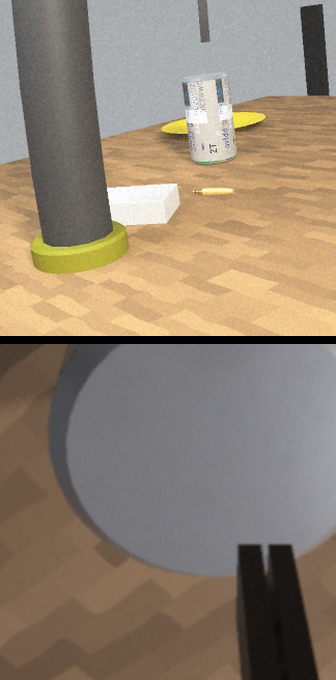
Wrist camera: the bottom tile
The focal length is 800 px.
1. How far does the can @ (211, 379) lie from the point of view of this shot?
14.4 centimetres
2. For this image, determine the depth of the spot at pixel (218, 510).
16.0 centimetres
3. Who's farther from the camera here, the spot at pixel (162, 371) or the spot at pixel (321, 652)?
the spot at pixel (321, 652)
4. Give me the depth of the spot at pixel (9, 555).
32.1 centimetres
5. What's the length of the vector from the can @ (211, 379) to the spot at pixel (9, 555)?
19.5 centimetres
